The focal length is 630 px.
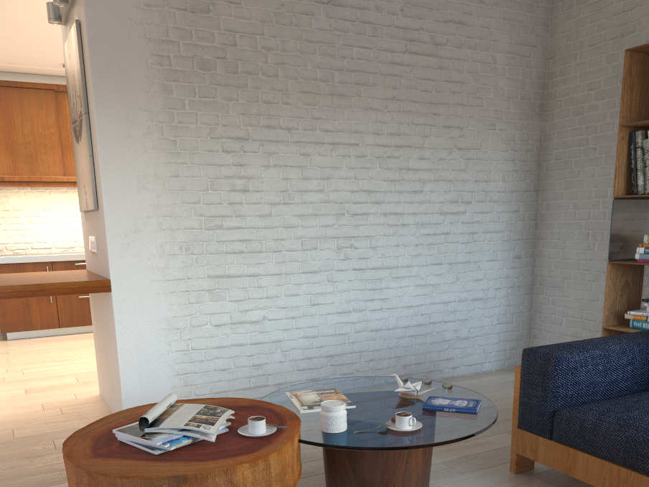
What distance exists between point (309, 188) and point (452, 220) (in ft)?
3.92

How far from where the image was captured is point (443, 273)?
4.74m

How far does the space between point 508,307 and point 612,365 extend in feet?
7.34

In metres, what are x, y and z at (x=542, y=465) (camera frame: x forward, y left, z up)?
(3.00, -1.10, -1.10)

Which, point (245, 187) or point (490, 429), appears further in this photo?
point (245, 187)

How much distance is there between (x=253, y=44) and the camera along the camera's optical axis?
4012 millimetres

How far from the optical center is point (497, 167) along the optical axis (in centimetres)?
494

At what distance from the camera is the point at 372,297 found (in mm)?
4448

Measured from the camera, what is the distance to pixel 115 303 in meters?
3.63

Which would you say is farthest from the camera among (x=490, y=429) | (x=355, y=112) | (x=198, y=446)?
(x=355, y=112)

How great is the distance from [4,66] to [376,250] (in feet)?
15.3

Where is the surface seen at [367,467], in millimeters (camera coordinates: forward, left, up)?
(2509, -181, -929)

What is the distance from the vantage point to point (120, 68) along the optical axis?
3656 mm

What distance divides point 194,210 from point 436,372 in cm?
220

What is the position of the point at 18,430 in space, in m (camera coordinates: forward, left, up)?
(3.70, 1.89, -1.14)

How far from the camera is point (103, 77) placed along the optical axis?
142 inches

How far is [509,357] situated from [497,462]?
2150 mm

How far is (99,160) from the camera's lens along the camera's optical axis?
360cm

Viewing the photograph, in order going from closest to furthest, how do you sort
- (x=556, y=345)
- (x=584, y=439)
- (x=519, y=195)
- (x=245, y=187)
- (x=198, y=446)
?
(x=198, y=446)
(x=584, y=439)
(x=556, y=345)
(x=245, y=187)
(x=519, y=195)

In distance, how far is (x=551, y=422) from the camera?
2709mm

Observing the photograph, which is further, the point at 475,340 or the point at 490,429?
the point at 475,340

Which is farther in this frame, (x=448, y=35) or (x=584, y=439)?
(x=448, y=35)

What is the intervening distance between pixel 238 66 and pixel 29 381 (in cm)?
300
